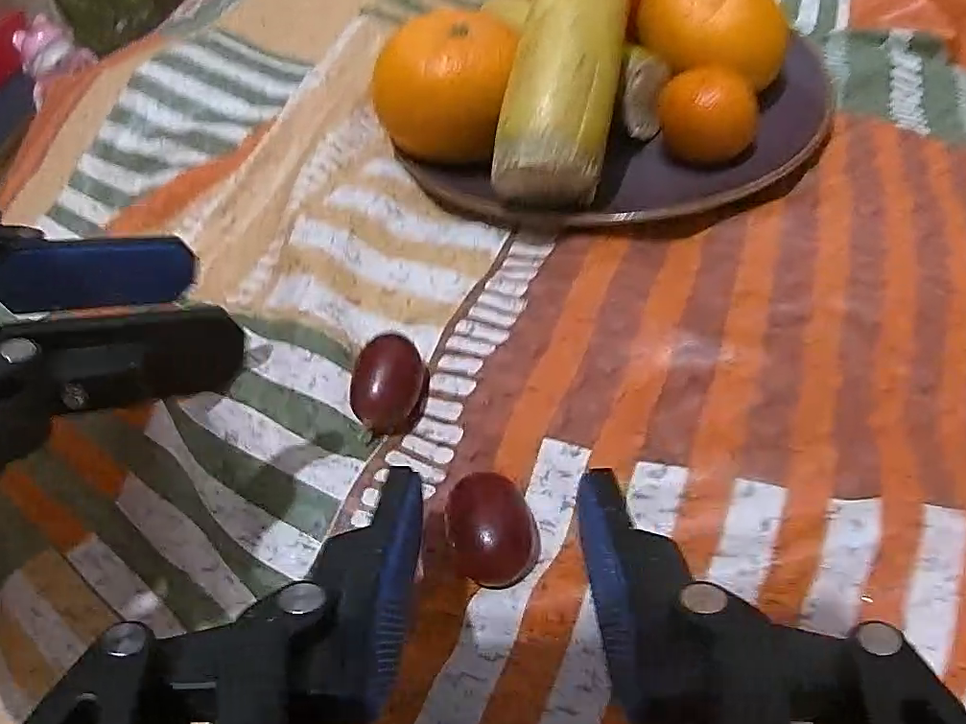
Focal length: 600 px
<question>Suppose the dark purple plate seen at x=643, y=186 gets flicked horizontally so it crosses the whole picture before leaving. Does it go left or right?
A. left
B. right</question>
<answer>A</answer>
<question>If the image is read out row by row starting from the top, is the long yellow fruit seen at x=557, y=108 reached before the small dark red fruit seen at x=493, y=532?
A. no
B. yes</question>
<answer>B</answer>
